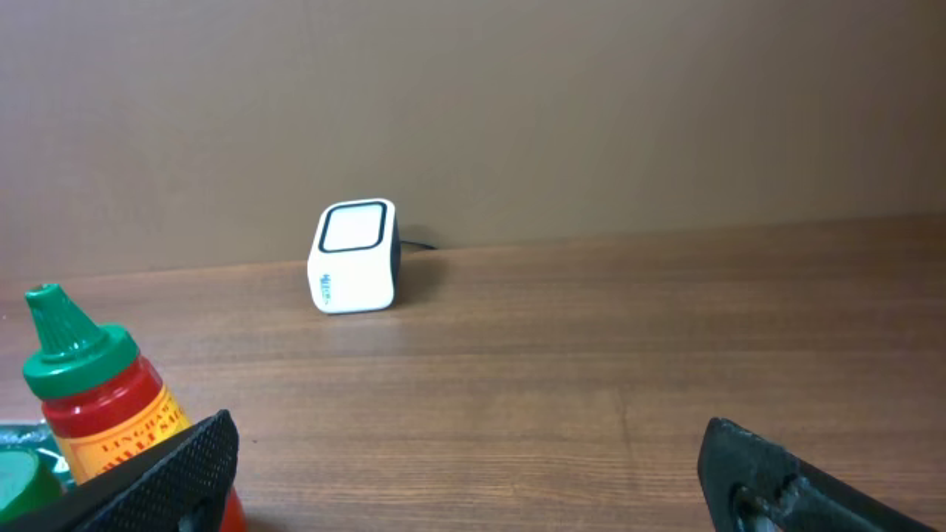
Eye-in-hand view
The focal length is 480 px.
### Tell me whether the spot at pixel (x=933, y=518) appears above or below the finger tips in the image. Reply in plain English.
The spot at pixel (x=933, y=518) appears below the finger tips in the image.

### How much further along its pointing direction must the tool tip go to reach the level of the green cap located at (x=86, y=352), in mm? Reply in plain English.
Approx. 97 mm.

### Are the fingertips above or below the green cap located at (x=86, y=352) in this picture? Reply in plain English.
In the picture, the fingertips are below the green cap located at (x=86, y=352).

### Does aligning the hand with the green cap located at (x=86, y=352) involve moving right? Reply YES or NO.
NO

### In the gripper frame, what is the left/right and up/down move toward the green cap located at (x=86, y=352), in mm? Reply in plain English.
The gripper should go 165 mm to the left and 48 mm down.

